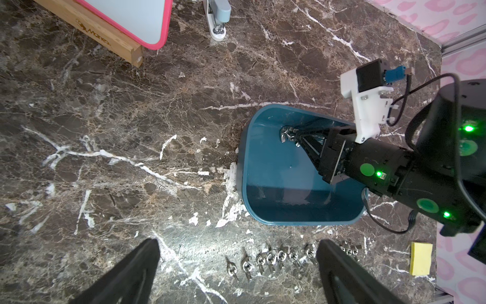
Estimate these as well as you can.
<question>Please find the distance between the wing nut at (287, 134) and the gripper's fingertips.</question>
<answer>257 millimetres</answer>
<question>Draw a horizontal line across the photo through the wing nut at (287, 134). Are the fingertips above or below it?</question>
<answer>below</answer>
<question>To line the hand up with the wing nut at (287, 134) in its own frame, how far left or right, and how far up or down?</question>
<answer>right 95 millimetres and down 30 millimetres</answer>
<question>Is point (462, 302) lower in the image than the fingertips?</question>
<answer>yes</answer>
